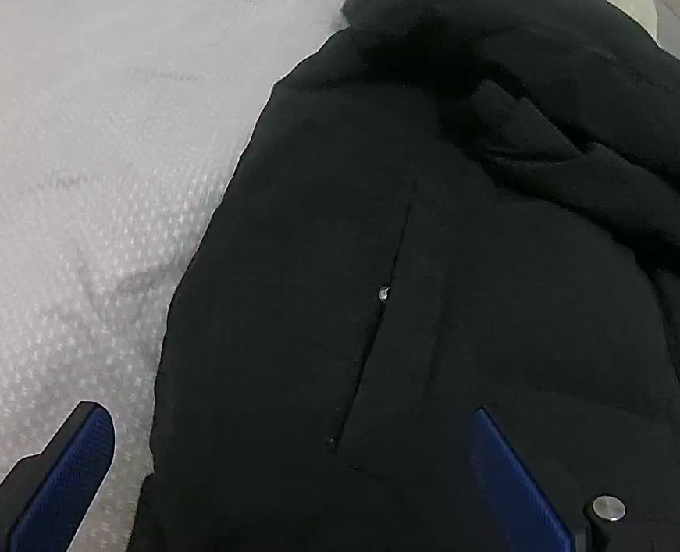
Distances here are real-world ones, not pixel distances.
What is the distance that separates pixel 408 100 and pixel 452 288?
0.462 feet

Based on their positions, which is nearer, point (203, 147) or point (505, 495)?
point (505, 495)

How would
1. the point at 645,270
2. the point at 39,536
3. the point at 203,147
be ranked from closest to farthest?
the point at 39,536
the point at 203,147
the point at 645,270

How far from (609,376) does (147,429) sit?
0.744ft

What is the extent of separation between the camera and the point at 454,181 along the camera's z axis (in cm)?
27.3

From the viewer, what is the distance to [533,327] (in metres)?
0.228

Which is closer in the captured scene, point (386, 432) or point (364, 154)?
point (386, 432)

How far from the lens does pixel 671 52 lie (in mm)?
706

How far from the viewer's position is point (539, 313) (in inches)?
9.20

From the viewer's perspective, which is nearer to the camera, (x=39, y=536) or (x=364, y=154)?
(x=39, y=536)

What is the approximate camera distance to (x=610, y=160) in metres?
0.269

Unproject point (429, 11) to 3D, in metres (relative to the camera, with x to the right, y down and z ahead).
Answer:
(0.059, -0.163, 0.266)

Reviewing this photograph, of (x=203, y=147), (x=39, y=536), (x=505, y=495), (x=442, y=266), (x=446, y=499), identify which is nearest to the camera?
(x=39, y=536)

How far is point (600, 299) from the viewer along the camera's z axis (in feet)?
0.845

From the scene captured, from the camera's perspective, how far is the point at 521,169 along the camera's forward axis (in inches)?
10.80

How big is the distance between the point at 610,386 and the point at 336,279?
0.156m

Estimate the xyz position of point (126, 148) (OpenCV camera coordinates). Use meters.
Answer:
(-0.119, -0.072, 0.246)

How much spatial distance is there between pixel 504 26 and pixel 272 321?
0.757 feet

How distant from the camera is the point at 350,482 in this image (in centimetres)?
16.5

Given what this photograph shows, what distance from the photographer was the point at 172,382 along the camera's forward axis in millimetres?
176

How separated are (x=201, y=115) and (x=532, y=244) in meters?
0.210

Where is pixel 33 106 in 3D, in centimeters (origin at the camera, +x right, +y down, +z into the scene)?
(-18.8, -10.7, 24.5)

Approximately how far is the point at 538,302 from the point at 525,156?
0.091 meters
